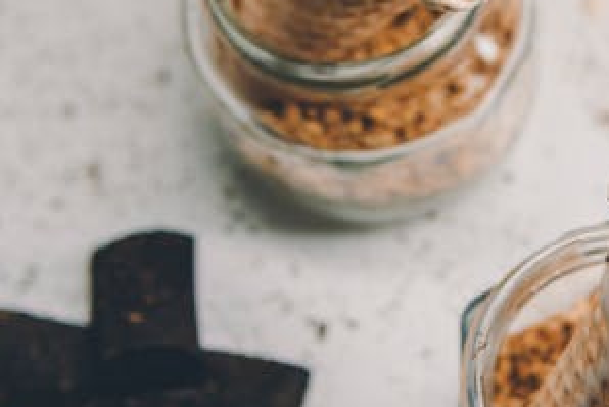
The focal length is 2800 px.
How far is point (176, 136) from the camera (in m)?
0.679
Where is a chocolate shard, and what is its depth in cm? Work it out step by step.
Position in the image: (146, 311)
Edges: (142, 232), (150, 387)
Span in pixels = √((150 − 142)² + (387 − 232)²) = 155 px
True span ≈ 3.5 cm
Distance from the camera = focal length × true span ÷ span in pixels = 2800 × 3.5 ÷ 155 = 63.2 cm
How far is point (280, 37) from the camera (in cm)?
61.0
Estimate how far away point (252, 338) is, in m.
0.662
